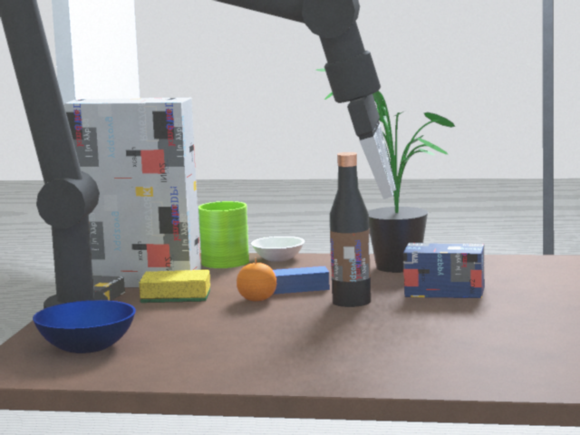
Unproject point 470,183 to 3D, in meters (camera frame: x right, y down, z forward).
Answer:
(0.844, -0.159, 6.690)

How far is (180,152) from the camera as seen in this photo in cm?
227.6

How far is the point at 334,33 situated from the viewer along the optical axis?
197.1cm

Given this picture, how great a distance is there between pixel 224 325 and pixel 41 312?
266 millimetres

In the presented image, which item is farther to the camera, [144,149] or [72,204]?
[144,149]

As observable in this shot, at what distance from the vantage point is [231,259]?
2448mm

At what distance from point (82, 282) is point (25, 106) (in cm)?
27.2

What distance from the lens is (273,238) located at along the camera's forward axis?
253.6 centimetres

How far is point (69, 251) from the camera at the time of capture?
6.927 ft

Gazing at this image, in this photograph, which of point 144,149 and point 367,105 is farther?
point 144,149

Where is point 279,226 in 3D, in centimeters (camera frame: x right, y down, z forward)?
(-4.3, 3.6, 593.9)

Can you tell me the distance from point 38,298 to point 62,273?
2875mm

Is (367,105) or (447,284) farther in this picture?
(447,284)

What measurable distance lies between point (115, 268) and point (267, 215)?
150.65 inches

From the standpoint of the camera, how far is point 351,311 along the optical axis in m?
2.154

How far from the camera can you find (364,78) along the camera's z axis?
6.539ft

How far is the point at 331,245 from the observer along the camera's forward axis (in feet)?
7.144
